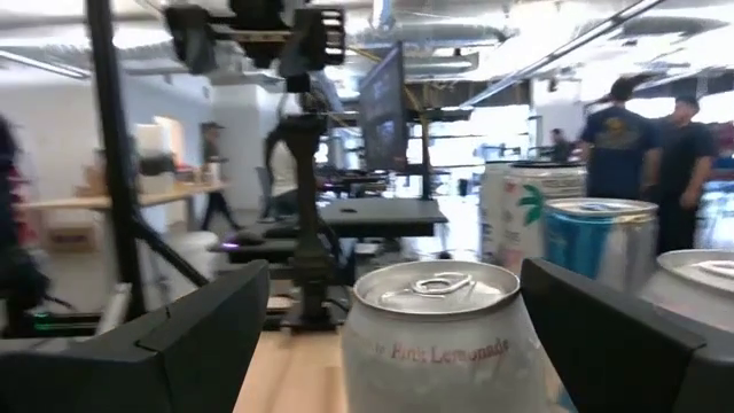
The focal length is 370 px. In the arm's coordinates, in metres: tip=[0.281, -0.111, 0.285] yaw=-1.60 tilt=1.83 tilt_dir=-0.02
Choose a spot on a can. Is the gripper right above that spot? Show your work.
Can: pixel (442, 333)
Spot straight below the gripper: (397, 323)
Offset right in the picture ≈ 0.013 m
Offset up in the picture ≈ -0.003 m
Picture right, in the arm's axes = (cos(yaw), sin(yaw)) = (cos(-1.60), sin(-1.60)) = (-0.029, -1.000)
Picture up, in the arm's axes = (-sin(yaw), cos(yaw)) = (1.000, -0.029)
Move = offset right × picture right + offset up × picture up = 0.013 × (-0.029, -1.000) + (-0.003) × (1.000, -0.029) = (-0.003, -0.013) m
New position = tip + move = (0.281, -0.111) + (-0.003, -0.013) = (0.278, -0.124) m
Length of the move = √((-0.003)² + (-0.013)²) = 0.013 m
Lined up (within 0.02 m)? 0.013 < 0.02, so yes
